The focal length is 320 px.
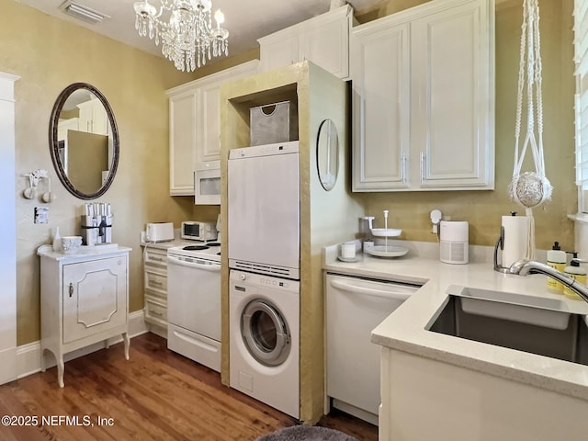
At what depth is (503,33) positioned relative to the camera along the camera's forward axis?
6.57 ft

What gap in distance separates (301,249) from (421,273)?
0.69 m

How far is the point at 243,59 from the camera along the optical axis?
132 inches

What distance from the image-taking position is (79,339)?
98.7 inches

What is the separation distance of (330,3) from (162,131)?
6.96ft

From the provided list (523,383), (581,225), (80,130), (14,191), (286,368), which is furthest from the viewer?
(80,130)

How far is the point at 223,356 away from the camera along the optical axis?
7.66ft

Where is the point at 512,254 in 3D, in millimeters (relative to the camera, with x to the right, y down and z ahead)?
(1191, 183, 1754)

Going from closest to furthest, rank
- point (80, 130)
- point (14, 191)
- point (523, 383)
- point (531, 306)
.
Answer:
point (523, 383)
point (531, 306)
point (14, 191)
point (80, 130)

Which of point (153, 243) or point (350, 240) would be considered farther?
point (153, 243)

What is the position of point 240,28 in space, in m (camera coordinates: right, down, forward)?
(-0.48, -1.73, 2.89)

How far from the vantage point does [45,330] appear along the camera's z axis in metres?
2.56

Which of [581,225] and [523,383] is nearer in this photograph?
[523,383]

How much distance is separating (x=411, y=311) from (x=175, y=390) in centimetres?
193

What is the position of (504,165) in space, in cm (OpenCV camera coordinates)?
(131, -34, 200)

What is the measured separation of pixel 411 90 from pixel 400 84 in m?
0.08

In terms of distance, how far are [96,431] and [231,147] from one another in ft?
6.39

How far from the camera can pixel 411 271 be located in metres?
1.80

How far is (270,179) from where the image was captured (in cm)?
205

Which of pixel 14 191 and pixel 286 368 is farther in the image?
pixel 14 191

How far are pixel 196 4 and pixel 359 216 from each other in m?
1.70

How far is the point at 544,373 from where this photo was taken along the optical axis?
0.73 metres

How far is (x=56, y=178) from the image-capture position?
2.72 meters
